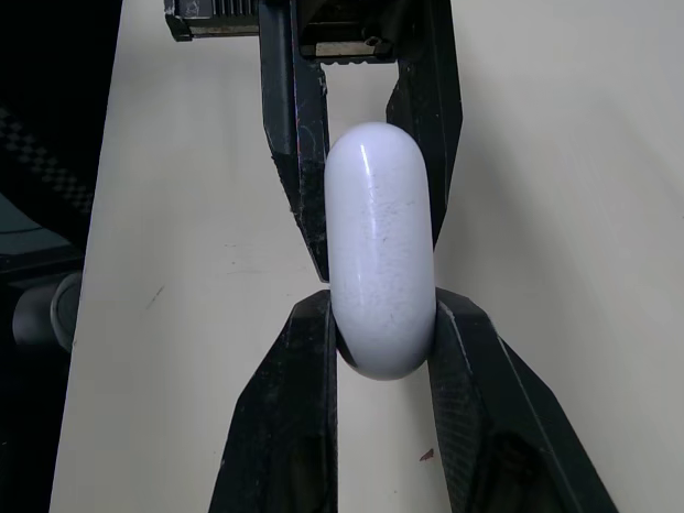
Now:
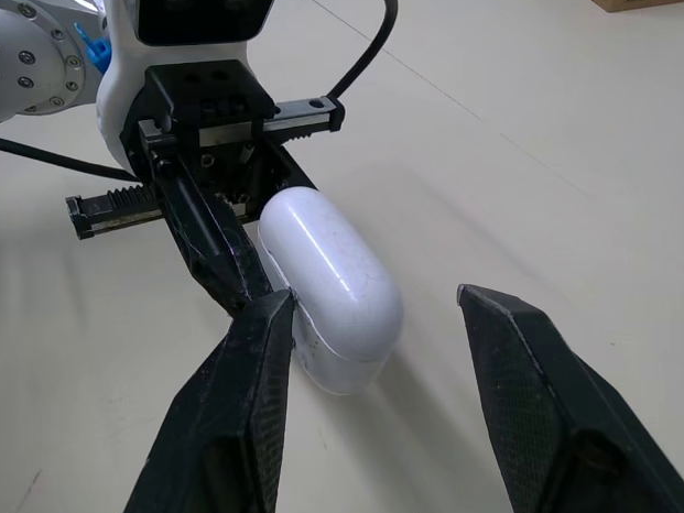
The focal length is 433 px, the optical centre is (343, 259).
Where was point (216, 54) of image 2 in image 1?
out of view
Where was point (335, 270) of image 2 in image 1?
moved
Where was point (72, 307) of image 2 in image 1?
[199, 154]
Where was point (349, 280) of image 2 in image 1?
moved
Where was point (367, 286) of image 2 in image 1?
moved
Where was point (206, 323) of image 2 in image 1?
hidden
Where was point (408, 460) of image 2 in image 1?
hidden
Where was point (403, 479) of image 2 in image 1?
hidden
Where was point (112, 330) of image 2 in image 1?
[232, 186]
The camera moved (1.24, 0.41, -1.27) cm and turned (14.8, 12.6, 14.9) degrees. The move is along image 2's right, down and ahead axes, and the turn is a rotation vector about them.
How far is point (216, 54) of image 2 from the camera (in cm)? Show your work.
Match in image 1: out of view, so can't triangulate
Depth by eye ≈ 15.5 cm
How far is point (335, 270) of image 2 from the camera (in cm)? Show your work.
Match in image 1: it moved, so can't triangulate
Depth by eye ≈ 9.7 cm
